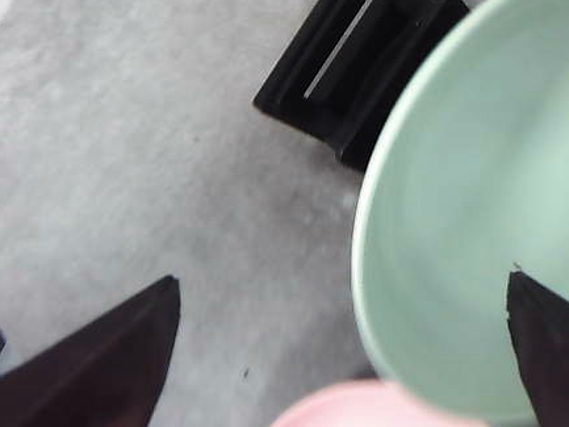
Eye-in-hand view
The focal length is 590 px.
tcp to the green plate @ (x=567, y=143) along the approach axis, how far 127 mm
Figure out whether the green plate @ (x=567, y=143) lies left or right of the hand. right
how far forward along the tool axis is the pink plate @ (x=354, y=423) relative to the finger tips 157 mm
